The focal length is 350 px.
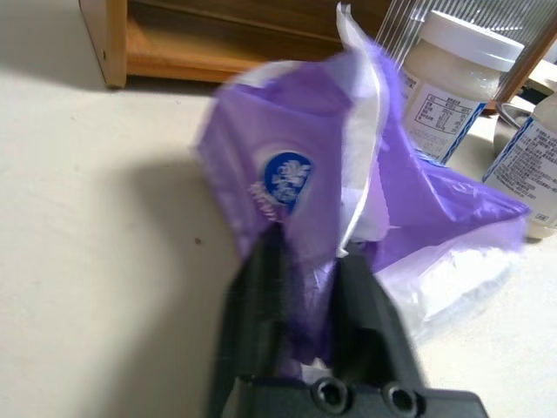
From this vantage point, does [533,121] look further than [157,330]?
Yes

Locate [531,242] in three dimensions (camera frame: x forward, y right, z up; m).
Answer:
(0.215, 0.161, -0.021)

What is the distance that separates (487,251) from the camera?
12.3 centimetres

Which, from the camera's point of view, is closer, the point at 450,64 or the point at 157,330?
the point at 157,330

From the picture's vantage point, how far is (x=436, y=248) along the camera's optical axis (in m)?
0.116

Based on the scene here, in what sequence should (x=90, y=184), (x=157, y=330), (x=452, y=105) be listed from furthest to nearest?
(x=452, y=105) > (x=90, y=184) > (x=157, y=330)

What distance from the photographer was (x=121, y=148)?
165 millimetres

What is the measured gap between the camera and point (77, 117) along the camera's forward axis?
0.178 m

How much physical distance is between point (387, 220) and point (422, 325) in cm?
3.5

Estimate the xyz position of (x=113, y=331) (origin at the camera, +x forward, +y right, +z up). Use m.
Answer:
(0.099, -0.048, -0.035)

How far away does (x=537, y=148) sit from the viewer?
199 millimetres

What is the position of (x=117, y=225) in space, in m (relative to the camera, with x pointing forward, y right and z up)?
(0.129, -0.061, -0.006)

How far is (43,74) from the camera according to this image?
20.5 cm

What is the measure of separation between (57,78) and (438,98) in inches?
8.87

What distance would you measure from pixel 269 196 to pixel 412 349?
6.0cm

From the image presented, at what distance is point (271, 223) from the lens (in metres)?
0.102

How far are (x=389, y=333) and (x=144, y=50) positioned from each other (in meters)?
0.217

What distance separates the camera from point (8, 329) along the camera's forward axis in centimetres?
9.2

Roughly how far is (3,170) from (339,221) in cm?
13.7

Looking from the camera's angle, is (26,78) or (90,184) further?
(26,78)

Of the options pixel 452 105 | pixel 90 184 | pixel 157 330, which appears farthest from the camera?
pixel 452 105

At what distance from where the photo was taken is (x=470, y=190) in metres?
0.122

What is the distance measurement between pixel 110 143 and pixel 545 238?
0.267 metres
